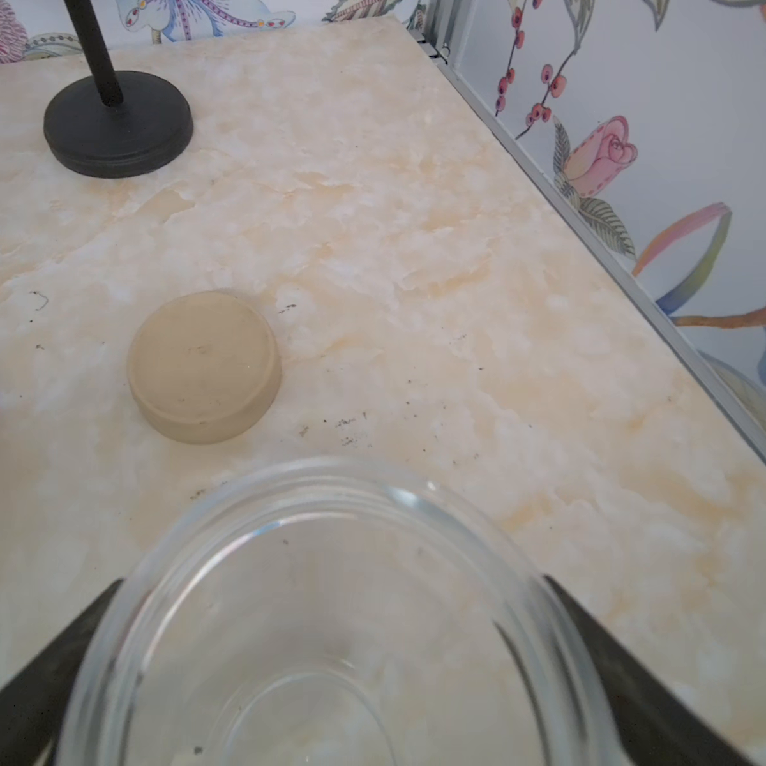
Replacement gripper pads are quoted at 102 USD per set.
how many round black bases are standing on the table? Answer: There is one round black base.
Do you know how wide the loose lids near (203, 366) is (cm)? Answer: 8.0
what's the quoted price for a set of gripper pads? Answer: A set is quoted at 102 USD.
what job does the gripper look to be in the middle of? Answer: handling a clear jar or cup
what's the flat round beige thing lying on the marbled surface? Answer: It looks like a lid or cap.
